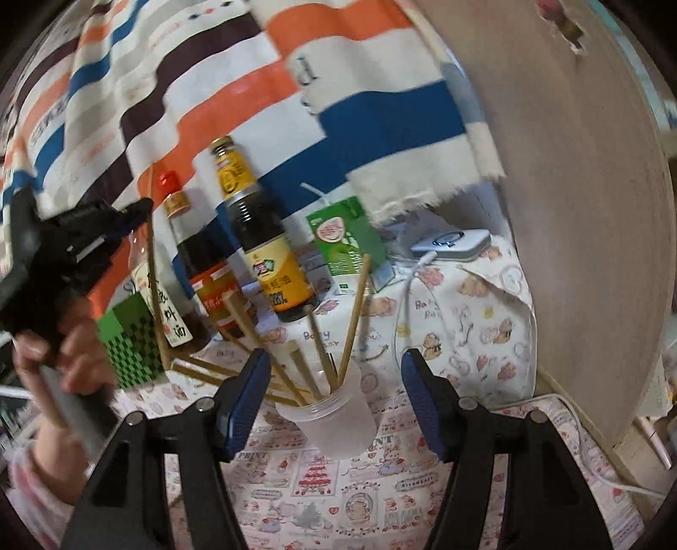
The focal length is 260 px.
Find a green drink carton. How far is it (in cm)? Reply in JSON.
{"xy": [344, 233], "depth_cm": 27.5}
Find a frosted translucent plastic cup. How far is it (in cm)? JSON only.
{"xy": [339, 424], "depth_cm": 23.1}
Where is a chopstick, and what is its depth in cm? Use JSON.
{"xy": [365, 258], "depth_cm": 26.8}
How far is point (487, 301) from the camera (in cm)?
27.0
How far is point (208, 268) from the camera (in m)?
0.313
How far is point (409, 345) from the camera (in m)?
0.294
